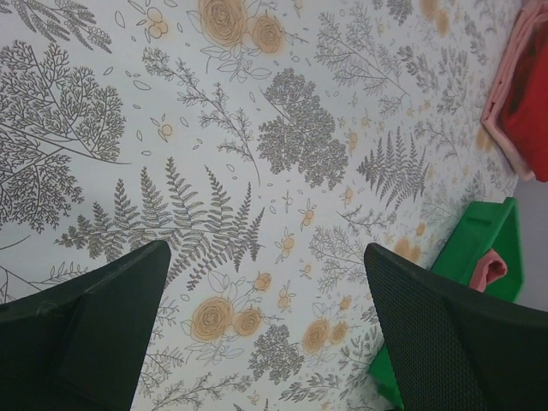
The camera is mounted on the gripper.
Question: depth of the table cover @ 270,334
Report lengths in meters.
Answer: 0.331 meters

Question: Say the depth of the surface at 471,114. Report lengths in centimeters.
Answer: 51.3 centimeters

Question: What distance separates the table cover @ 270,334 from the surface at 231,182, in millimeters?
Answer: 160 millimeters

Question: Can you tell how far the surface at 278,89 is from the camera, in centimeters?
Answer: 28.2 centimeters

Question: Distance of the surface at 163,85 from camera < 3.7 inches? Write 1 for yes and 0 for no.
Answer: 0

